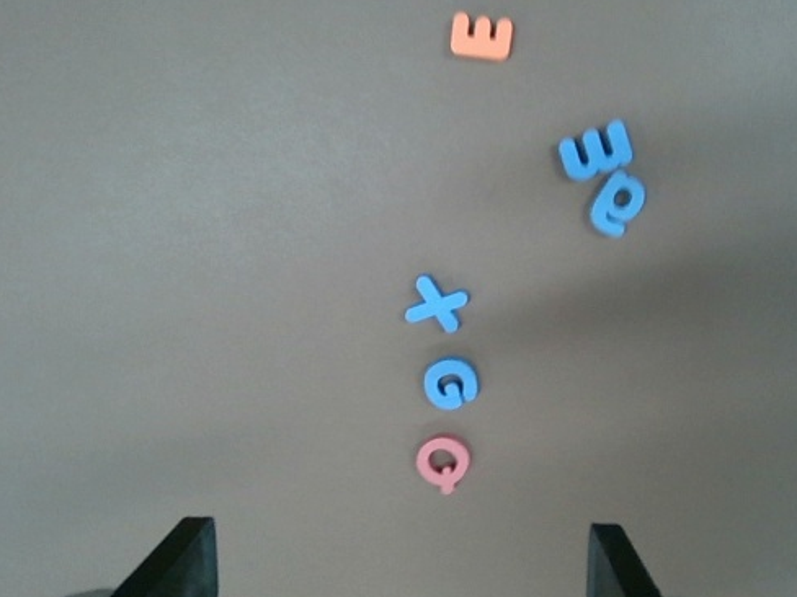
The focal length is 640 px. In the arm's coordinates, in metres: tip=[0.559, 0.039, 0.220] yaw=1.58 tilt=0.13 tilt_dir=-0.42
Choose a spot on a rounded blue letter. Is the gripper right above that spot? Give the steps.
Rounded blue letter: at (621, 203)
Where the gripper would land: (445, 341)
Gap right in the image ~ 0.102 m
Gap up in the image ~ 0.080 m
Image right, in the arm's axes = (cos(yaw), sin(yaw)) = (cos(1.58), sin(1.58)) = (-0.009, 1.000)
Image up, in the arm's axes = (-sin(yaw), cos(yaw)) = (-1.000, -0.009)
Move = gap right * image right + gap up * image up = 0.102 * (-0.009, 1.000) + 0.080 * (-1.000, -0.009) = (-0.081, 0.101) m
New position = tip + move = (0.559, 0.039) + (-0.081, 0.101) = (0.478, 0.140) m
Distance to move = sqrt((-0.081)**2 + 0.101**2) = 0.129 m
Lined up (within 0.02 m)? 0.129 >= 0.02, so no
